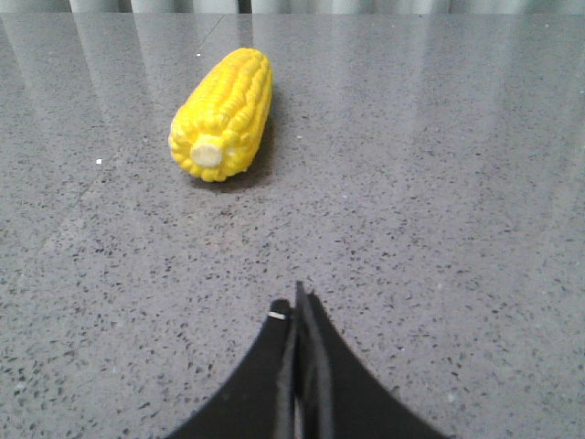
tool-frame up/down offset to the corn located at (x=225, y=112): up: 35 mm
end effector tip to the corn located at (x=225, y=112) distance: 153 mm
